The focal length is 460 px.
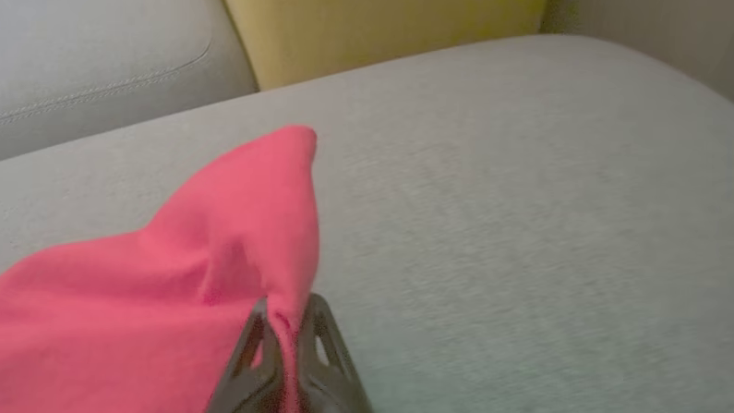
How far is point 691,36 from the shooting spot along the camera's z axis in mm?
430

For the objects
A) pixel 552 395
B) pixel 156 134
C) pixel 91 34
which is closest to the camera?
pixel 552 395

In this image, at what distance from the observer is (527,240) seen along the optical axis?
233mm

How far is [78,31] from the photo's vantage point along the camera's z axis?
50.5 cm

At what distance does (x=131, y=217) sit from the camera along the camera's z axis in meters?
0.24

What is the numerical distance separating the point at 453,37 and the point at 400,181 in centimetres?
29.8

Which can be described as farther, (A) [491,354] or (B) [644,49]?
(B) [644,49]

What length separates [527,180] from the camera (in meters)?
0.27

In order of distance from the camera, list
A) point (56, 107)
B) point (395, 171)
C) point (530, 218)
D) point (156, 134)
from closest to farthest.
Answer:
point (530, 218) < point (395, 171) < point (156, 134) < point (56, 107)

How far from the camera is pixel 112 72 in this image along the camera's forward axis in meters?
0.47

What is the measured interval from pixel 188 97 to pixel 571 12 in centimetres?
40.5

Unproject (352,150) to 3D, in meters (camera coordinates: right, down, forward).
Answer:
(-0.010, -0.034, 0.289)

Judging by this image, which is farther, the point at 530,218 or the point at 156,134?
the point at 156,134

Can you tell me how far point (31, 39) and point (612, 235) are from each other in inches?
23.77

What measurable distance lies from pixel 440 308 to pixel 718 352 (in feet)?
0.35

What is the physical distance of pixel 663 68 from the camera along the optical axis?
1.261ft

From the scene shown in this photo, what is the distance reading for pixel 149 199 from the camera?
0.26 m

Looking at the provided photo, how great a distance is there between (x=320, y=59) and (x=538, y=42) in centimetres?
19.4

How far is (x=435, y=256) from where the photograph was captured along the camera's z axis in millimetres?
224

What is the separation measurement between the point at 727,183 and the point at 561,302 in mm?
132

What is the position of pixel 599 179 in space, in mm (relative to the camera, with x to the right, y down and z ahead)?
(121, -13, 268)

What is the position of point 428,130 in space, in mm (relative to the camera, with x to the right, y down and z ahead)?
(37, -46, 303)
